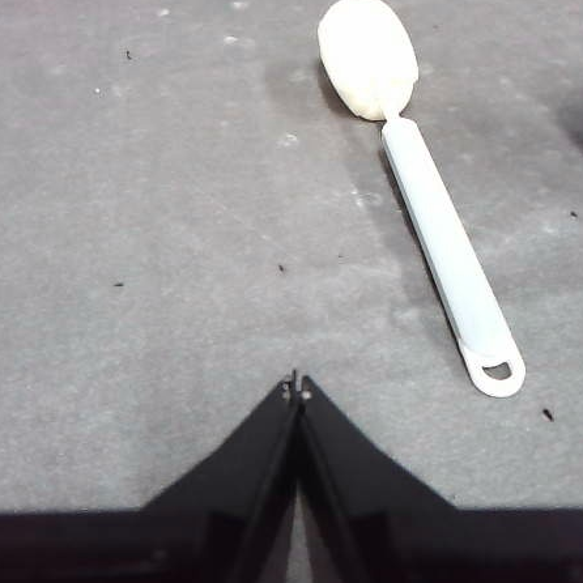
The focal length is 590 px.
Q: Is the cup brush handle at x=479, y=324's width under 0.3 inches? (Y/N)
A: N
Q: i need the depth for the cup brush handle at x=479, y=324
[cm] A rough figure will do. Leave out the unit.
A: 23
